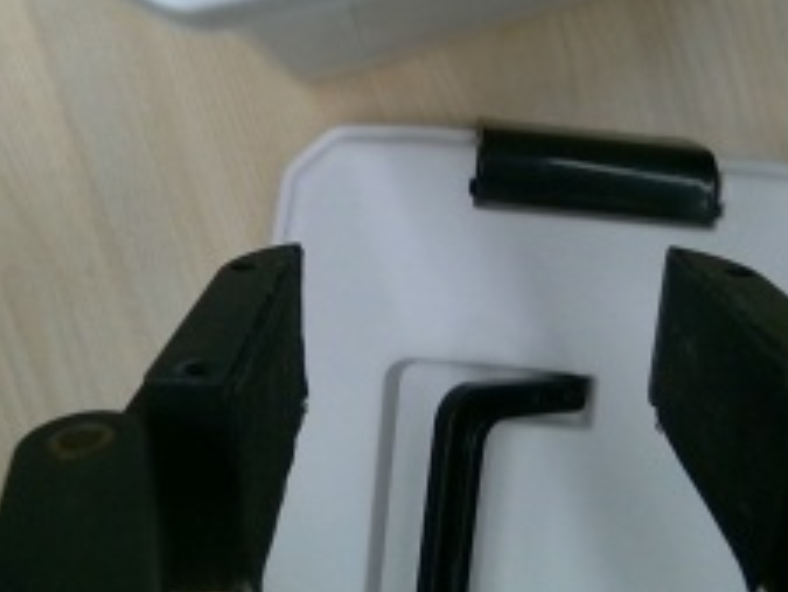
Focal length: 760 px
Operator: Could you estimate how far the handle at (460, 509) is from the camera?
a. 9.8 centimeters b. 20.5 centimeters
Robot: b
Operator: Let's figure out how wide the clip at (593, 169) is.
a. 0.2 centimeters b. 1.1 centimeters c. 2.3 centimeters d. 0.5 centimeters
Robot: c
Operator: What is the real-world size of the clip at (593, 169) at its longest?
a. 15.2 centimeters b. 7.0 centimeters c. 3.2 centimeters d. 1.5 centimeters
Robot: b
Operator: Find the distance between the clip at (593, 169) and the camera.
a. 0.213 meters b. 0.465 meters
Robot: a
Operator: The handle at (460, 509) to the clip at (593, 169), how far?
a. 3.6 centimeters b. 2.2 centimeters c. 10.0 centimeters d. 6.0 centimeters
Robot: c
